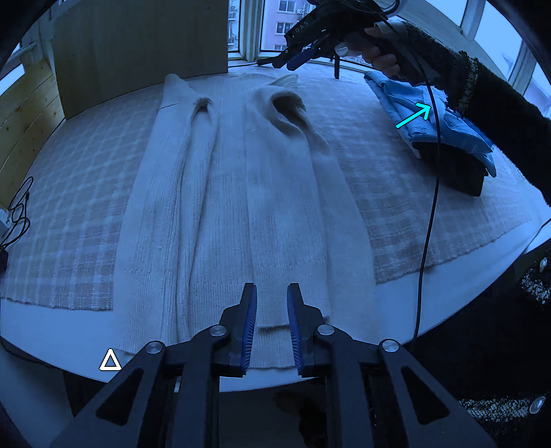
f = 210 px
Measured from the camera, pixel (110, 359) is 13.9 cm away.
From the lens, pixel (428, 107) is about 24.5 cm away.
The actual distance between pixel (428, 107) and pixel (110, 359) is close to 56.9 cm.
